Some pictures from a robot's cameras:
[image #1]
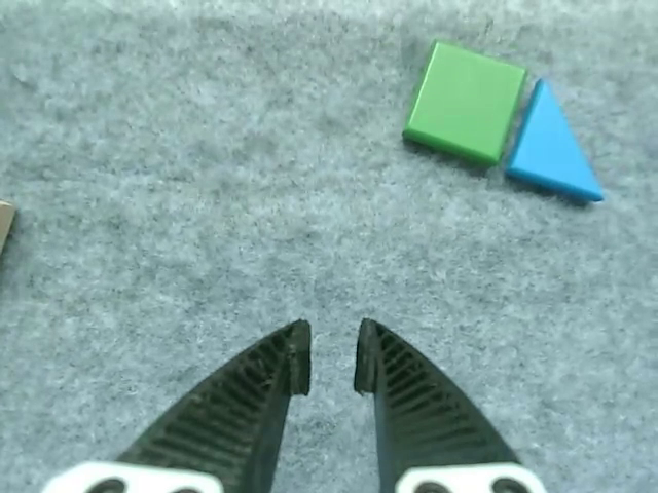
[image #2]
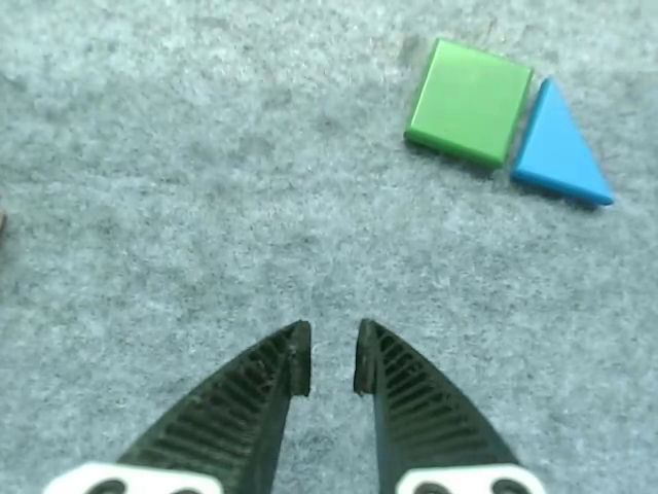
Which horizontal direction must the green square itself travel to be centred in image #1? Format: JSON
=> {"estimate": "left"}
